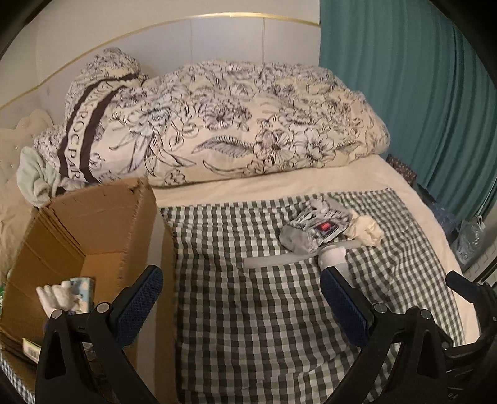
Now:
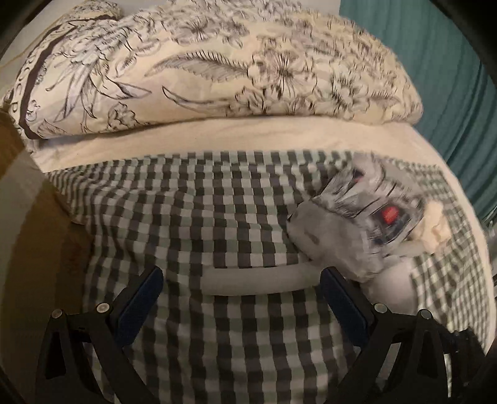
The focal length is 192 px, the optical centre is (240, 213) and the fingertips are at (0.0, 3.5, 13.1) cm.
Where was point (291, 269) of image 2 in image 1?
[282, 256]
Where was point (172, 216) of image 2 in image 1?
[224, 237]
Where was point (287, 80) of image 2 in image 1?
[277, 152]
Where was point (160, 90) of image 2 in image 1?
[201, 162]
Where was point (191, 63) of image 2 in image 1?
[219, 145]
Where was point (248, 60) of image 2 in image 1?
[253, 141]
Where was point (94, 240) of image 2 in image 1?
[177, 251]
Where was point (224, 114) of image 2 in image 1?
[240, 176]
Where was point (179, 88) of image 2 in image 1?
[213, 161]
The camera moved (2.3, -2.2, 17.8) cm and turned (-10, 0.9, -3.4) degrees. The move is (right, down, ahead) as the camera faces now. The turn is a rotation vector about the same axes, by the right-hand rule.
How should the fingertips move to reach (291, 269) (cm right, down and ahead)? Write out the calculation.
In image 1: (282, 256)
Lens distortion: small
Without the rotation = (282, 256) rotated by (10, -0.9, 3.4) degrees = (276, 224)
Disparity in y = 224 − 269 = -45 px
Pixels from centre = 224 − 213 = 11 px
Depth = (focal length × move down − pixels from centre × move ahead) / disparity = (192 × (-2.2) − 11 × 17.8) / (-45) = (-422.4 − 195.8) / (-45) = -618.2 / (-45) = 13.7 cm
Right of the camera ≈ 3.8 cm
Down from the camera ≈ 4.2 cm
From the fingertips = (right, down, depth) − fingertips = (3.8, 4.2, 13.7) − (0.0, 3.5, 13.1) = (3.8, 0.7, 0.6) cm
Between the fingers? maybe
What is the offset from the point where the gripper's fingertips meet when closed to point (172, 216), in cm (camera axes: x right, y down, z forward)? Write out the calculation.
In image 1: (224, 237)
Lens distortion: small
Without the rotation = (224, 237) rotated by (10, -0.9, 3.4) degrees = (221, 202)
Disparity in x = 221 − 172 = 49 px
Pixels from centre = 221 − 240 = -19 px
Depth = (focal length × move right − pixels from centre × move ahead) / disparity = (192 × 2.3 − (-19) × 17.8) / 49 = (441.6 − (-338.2)) / 49 = 779.8 / 49 = 15.9 cm
Right of the camera ≈ -5.9 cm
Down from the camera ≈ 0.3 cm
From the fingertips = (right, down, depth) − fingertips = (-5.9, 0.3, 15.9) − (0.0, 3.5, 13.1) = (-5.9, -3.2, 2.8) cm
Between the fingers? no
